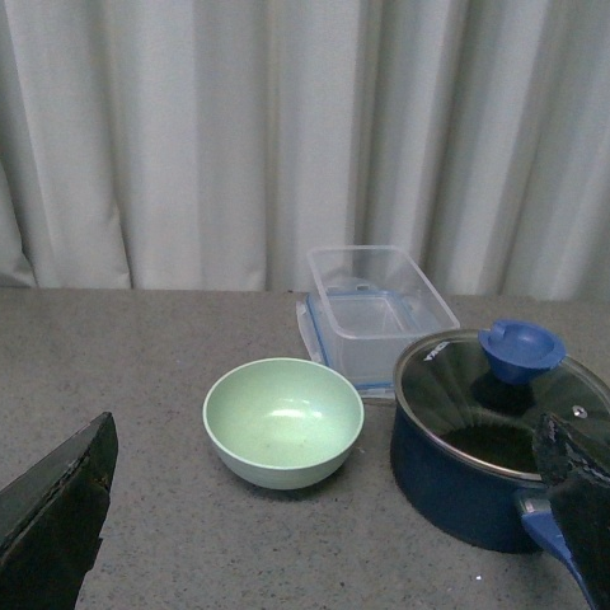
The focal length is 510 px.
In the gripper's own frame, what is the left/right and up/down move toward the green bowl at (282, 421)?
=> left: 1 millimeter and down: 257 millimeters
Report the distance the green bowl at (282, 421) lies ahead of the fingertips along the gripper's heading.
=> 284 millimeters
